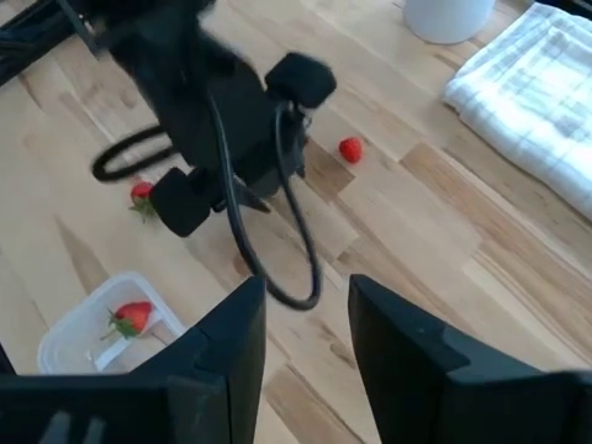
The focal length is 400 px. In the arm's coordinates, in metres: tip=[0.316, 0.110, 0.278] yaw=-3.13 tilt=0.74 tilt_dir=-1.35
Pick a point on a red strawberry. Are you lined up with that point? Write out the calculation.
Red strawberry: at (349, 147)
Spot straight below the gripper: (345, 352)
Gap right in the picture ≈ 0.016 m
Gap up in the picture ≈ 0.210 m
Picture right, in the arm's axes = (cos(yaw), sin(yaw)) = (cos(-3.13), sin(-3.13)) = (-1.000, -0.012)
Picture up, in the arm's axes = (-sin(yaw), cos(yaw)) = (0.012, -1.000)
Move = gap right * picture right + gap up * picture up = 0.016 * (-1.000, -0.012) + 0.210 * (0.012, -1.000) = (-0.013, -0.210) m
New position = tip + move = (0.316, 0.110) + (-0.013, -0.210) = (0.303, -0.100) m
Distance to move = sqrt((-0.013)^2 + (-0.210)^2) = 0.210 m
Lined up (within 0.02 m)? 0.210 >= 0.02, so no
